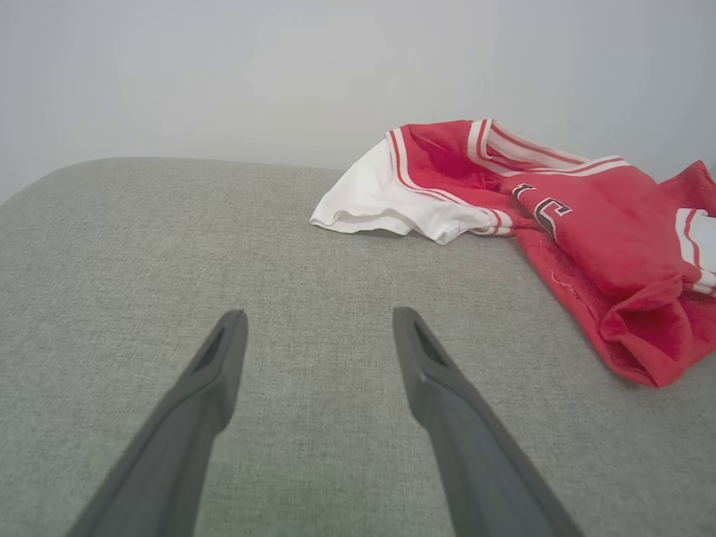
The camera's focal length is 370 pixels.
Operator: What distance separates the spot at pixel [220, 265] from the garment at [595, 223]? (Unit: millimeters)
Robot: 271
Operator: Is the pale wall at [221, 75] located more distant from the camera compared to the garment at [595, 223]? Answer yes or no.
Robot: yes
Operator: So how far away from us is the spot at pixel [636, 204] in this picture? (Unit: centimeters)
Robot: 31.7
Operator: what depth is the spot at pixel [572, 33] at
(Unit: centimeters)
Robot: 50.1
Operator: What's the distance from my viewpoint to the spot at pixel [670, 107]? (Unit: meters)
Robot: 0.560
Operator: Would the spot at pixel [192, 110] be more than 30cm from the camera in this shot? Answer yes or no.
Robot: yes
